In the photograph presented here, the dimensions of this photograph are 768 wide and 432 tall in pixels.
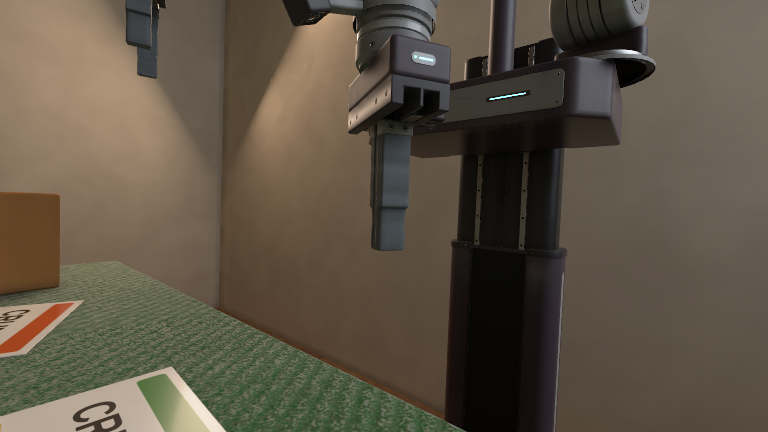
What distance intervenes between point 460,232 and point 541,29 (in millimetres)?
1010

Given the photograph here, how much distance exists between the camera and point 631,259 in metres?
1.122

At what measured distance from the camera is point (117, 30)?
232.0cm

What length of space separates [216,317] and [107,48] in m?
2.596

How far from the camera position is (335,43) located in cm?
202.4

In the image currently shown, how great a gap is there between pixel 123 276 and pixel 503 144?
3.953 feet

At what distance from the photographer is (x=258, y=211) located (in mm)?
2566

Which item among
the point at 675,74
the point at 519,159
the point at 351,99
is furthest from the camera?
the point at 675,74

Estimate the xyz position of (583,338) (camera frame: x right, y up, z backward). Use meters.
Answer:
(0.734, -0.451, -1.210)

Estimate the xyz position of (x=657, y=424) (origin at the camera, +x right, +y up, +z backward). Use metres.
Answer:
(0.899, -0.685, -1.080)

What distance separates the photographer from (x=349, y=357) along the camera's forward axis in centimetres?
195.6

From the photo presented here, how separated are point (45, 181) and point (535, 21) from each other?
9.534 ft

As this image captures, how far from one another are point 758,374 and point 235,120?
3.228 metres

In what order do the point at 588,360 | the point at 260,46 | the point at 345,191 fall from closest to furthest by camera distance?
the point at 588,360, the point at 345,191, the point at 260,46

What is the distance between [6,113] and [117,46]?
0.786 metres

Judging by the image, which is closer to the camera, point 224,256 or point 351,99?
point 351,99

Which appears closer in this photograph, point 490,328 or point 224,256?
point 490,328

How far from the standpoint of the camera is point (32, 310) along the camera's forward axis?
0.723 m

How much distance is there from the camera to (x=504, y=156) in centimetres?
74.3

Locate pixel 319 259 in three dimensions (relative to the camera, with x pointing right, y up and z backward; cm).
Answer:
(-41.6, -28.1, -212.1)

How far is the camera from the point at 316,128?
2.136m

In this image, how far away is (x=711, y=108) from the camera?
3.281 feet

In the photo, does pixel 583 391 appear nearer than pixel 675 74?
No
